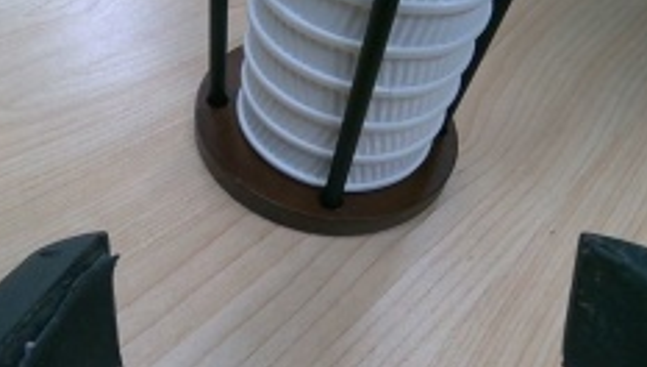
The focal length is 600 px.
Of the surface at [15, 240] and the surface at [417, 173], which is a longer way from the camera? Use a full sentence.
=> Of the surface at [15, 240] and the surface at [417, 173], the one sitting further away is the surface at [417, 173].
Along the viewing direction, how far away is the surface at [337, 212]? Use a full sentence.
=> The camera sees the surface at [337, 212] at a depth of 218 millimetres.
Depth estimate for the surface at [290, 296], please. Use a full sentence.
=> The z-distance from the camera to the surface at [290, 296] is 203 millimetres.
